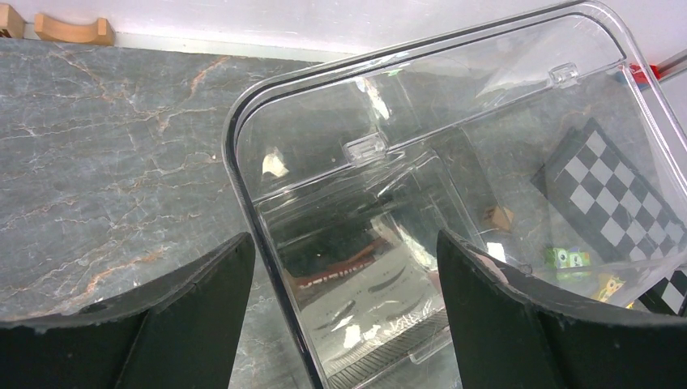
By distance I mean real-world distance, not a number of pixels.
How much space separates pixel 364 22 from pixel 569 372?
0.52 m

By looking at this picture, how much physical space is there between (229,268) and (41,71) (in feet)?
1.58

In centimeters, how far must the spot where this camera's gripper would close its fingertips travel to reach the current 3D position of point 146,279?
34.3

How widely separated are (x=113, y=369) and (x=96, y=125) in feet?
1.52

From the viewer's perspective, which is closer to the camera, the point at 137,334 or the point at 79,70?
the point at 137,334

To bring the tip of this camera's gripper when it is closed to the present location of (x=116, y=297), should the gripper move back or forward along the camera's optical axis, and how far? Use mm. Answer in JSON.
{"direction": "back", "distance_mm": 64}

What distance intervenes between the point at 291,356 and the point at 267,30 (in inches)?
17.20

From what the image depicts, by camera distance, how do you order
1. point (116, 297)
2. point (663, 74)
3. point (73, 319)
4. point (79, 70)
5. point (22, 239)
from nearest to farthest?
1. point (73, 319)
2. point (116, 297)
3. point (22, 239)
4. point (79, 70)
5. point (663, 74)

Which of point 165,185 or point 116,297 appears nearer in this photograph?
point 116,297

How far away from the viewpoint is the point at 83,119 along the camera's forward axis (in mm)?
417

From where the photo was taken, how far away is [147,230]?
0.41m

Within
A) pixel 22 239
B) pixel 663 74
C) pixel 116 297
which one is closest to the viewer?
pixel 116 297

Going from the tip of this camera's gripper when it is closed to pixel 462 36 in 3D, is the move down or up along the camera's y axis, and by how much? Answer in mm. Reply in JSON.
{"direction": "up", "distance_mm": 100}

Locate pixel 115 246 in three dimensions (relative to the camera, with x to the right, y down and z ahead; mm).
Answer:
(-265, 58, 394)

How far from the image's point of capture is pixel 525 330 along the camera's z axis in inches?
2.91

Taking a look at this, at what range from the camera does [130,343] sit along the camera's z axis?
0.06 meters

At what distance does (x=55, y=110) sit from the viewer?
41.2 cm

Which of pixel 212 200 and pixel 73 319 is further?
pixel 212 200

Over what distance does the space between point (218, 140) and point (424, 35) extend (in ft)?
1.13

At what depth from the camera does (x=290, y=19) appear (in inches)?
18.88

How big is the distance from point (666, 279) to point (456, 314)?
0.64 metres

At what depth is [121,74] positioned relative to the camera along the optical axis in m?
0.44

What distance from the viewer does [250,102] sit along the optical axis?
155 millimetres

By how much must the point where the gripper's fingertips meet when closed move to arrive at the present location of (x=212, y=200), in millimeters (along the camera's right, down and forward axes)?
(-168, -12, 285)

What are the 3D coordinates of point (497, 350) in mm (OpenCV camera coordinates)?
(37, 39, 88)

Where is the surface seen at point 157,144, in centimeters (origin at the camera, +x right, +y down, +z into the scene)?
(-23.8, -6.3, 43.3)

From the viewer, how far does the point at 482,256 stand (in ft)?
0.36
